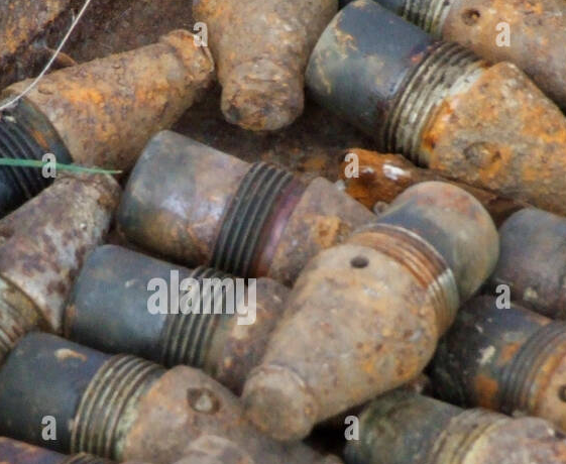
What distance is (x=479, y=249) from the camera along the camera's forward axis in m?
3.63

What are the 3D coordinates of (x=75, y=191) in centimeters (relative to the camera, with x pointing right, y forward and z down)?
(-52, 402, -10)

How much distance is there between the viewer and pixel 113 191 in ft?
13.4

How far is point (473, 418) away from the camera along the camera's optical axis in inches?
136

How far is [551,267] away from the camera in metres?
3.79

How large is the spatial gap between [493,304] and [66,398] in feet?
3.29

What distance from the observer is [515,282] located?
151 inches

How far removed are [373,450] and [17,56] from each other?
1.64 m

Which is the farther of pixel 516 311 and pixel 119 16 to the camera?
pixel 119 16

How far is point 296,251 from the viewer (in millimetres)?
3831

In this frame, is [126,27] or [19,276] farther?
[126,27]

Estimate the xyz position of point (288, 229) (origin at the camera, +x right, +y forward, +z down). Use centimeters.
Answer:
(1, 385, -1)

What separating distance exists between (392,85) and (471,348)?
840mm

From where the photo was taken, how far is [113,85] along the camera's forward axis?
14.0 feet

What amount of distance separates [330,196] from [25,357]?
2.68ft

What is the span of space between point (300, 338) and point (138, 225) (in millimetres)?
752

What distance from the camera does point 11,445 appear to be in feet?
11.6

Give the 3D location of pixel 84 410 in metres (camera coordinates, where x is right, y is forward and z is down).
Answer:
(-0.44, 3.55, 0.39)

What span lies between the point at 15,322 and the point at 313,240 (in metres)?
0.73

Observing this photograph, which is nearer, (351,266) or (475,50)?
(351,266)

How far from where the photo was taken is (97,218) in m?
4.00
